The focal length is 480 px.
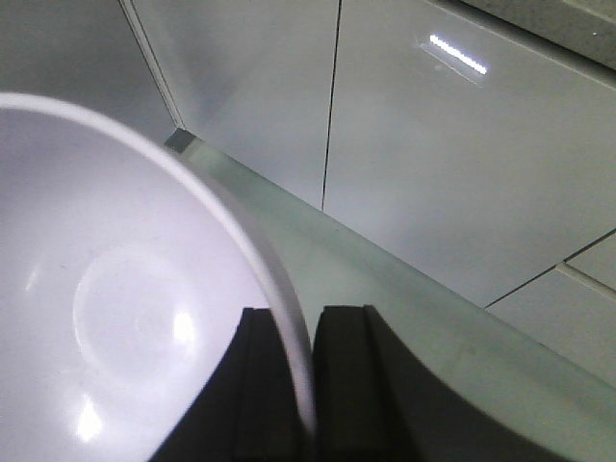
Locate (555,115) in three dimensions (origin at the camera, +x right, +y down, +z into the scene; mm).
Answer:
(249, -99, 479)

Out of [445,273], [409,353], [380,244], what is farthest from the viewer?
[380,244]

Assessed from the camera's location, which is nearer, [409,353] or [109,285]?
[409,353]

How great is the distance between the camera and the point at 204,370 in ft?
0.509

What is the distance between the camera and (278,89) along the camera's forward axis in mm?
756

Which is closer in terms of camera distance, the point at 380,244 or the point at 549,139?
the point at 549,139

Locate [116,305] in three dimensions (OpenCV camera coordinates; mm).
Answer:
(-64, 31, 162)

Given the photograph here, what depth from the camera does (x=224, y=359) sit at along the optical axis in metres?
0.090

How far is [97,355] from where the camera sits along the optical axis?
0.540 ft

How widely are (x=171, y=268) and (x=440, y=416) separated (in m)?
0.107

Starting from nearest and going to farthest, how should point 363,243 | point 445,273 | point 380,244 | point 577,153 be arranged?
point 577,153
point 445,273
point 380,244
point 363,243

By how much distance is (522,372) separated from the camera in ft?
3.431

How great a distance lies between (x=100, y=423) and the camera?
160 millimetres

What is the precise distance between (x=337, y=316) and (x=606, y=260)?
2.164 feet

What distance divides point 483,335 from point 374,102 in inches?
26.75

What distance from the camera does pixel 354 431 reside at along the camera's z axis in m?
0.073

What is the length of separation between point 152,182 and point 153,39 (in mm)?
814

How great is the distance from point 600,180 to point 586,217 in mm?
78

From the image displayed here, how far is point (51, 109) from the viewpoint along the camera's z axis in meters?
0.110

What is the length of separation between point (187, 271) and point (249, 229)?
61mm

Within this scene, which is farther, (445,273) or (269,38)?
(445,273)

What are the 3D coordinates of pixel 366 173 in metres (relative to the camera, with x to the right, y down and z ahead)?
(0.103, -0.071, 0.818)

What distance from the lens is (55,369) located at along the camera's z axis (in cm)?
16.1
